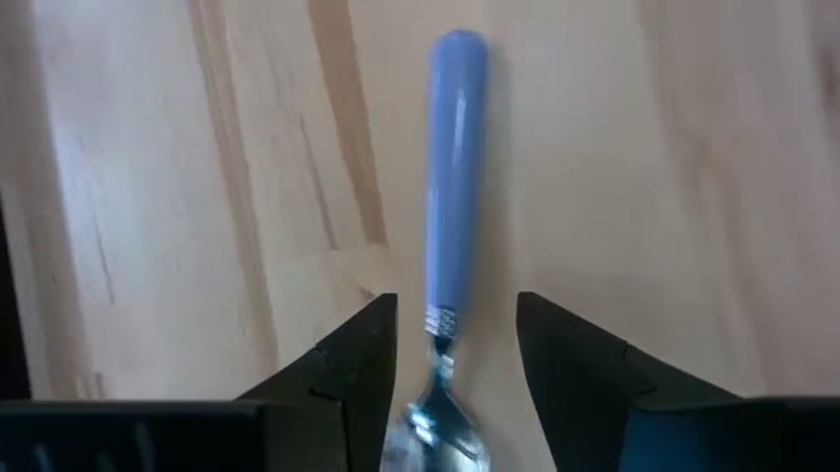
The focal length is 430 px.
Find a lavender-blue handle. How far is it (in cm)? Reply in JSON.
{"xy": [460, 53], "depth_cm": 12.5}
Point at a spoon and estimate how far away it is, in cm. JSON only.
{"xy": [433, 439], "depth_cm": 13.3}
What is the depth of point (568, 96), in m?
0.130
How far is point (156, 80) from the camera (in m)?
0.147
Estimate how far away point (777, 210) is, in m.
0.123
